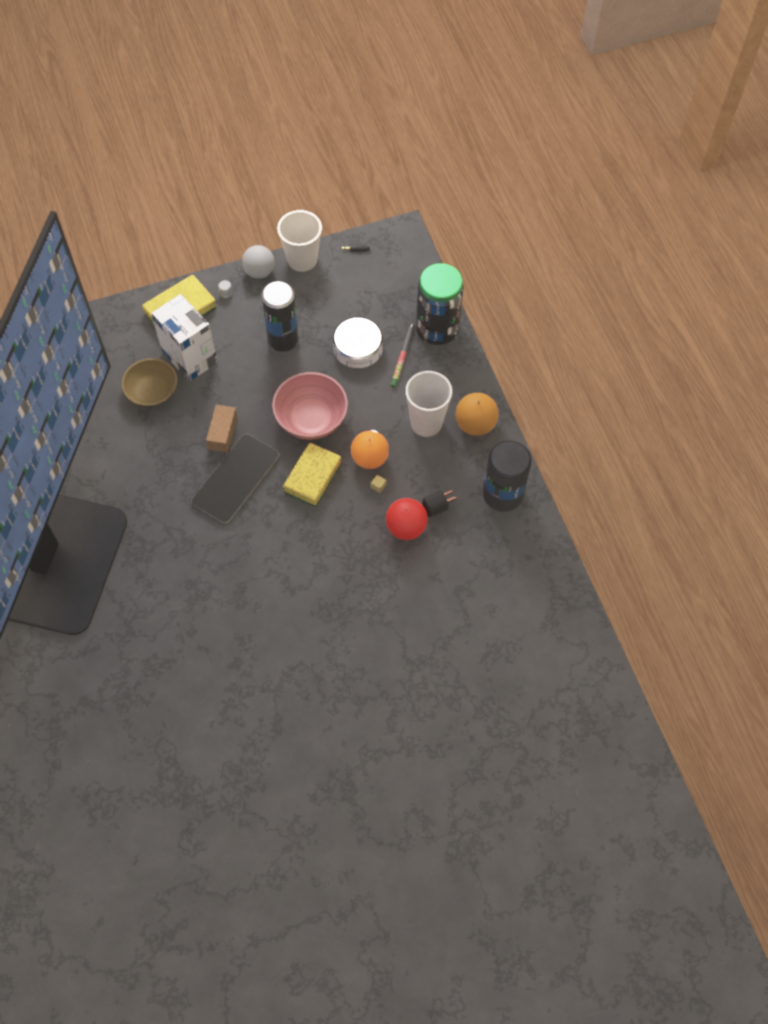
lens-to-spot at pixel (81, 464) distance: 7 ft.
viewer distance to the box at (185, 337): 6 ft.
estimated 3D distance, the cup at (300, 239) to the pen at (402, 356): 1 ft.
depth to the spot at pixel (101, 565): 6 ft.
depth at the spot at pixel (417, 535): 6 ft.
